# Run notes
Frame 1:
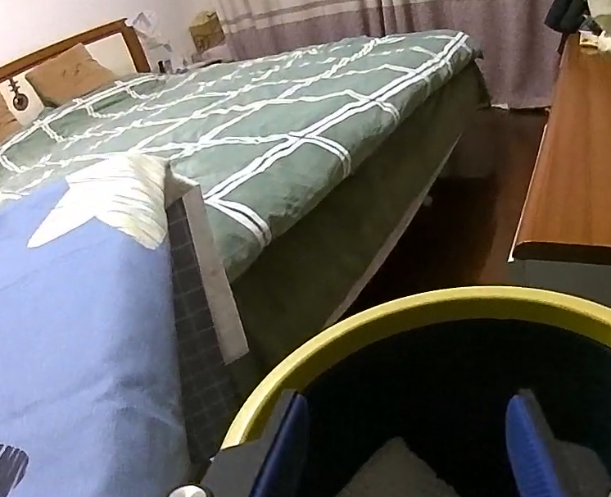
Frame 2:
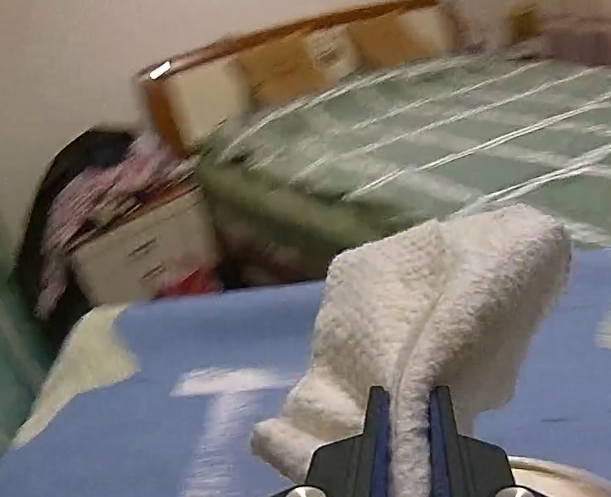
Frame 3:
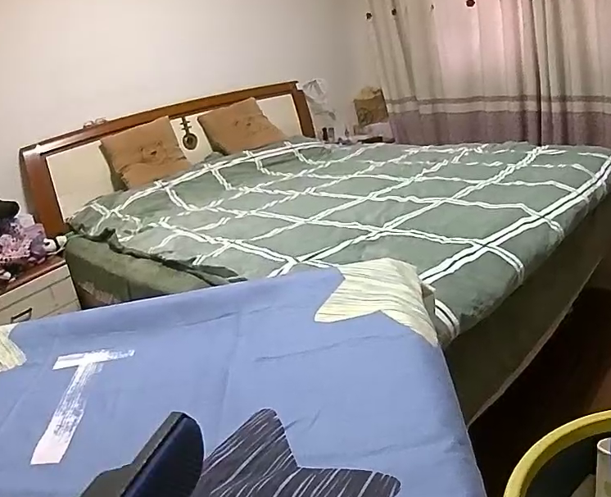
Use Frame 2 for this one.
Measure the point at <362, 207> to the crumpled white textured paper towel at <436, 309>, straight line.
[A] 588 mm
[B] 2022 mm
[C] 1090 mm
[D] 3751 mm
[C] 1090 mm
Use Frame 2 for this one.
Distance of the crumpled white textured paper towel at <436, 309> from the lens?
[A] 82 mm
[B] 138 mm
[B] 138 mm
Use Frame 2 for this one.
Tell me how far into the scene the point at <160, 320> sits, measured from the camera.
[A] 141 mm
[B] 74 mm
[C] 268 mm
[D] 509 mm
[D] 509 mm
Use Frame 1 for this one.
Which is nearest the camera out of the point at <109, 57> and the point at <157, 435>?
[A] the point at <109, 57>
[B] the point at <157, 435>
[B] the point at <157, 435>
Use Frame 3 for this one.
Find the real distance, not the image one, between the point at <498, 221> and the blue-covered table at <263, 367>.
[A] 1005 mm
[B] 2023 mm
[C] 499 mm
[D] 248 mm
[A] 1005 mm
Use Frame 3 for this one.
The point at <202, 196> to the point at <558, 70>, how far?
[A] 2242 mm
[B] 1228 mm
[A] 2242 mm
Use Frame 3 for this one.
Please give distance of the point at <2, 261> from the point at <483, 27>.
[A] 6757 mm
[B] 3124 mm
[B] 3124 mm
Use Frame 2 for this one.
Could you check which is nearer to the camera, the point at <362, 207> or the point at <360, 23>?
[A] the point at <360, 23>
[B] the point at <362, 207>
[B] the point at <362, 207>
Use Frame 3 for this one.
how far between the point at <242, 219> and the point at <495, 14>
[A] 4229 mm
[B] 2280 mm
[B] 2280 mm
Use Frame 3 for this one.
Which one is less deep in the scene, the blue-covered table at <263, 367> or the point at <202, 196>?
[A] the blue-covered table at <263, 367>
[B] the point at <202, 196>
[A] the blue-covered table at <263, 367>
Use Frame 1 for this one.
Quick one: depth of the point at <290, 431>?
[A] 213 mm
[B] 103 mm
[B] 103 mm
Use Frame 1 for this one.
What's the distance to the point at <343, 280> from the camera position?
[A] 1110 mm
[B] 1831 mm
[A] 1110 mm
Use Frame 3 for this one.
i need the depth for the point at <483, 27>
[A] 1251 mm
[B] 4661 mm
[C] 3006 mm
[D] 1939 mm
[C] 3006 mm
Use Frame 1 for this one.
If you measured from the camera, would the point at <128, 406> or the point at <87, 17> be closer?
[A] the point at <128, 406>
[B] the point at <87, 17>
[A] the point at <128, 406>
